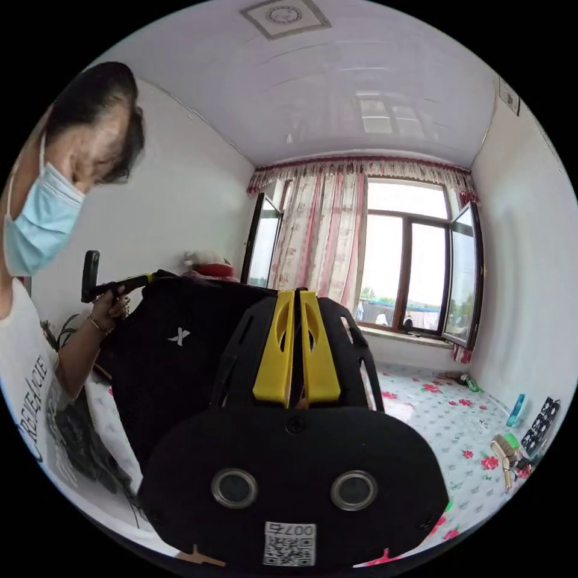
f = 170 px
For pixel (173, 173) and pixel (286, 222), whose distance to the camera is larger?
Pixel (286, 222)
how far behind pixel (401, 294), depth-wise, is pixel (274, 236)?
About 0.82 metres
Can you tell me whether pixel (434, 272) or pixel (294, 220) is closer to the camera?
Pixel (434, 272)
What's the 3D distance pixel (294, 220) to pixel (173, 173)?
About 1.98 metres
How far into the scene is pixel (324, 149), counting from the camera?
About 2.02 metres
